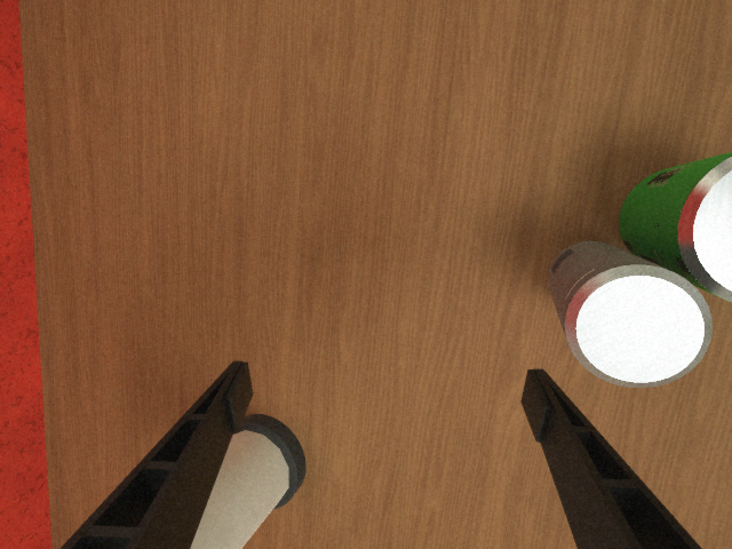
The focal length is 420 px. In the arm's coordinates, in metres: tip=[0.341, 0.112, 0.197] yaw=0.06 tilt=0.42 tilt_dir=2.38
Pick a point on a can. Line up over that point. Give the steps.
Can: at (628, 316)
Going straight down, the gripper lands at: (472, 268)
Gap right in the picture ≈ 0.075 m
Gap up in the picture ≈ 0.003 m
Picture right, in the arm's axes = (cos(yaw), sin(yaw)) = (cos(0.06), sin(0.06)) = (0.998, 0.060)
Picture up, in the arm's axes = (-sin(yaw), cos(yaw)) = (-0.060, 0.998)
Move = gap right × picture right + gap up × picture up = 0.075 × (0.998, 0.060) + 0.003 × (-0.060, 0.998) = (0.075, 0.007) m
New position = tip + move = (0.341, 0.112) + (0.075, 0.007) = (0.416, 0.119) m
Length of the move = √(0.075² + 0.007²) = 0.075 m
Lined up to begin with (within 0.02 m)? 0.075 ≥ 0.02, so no
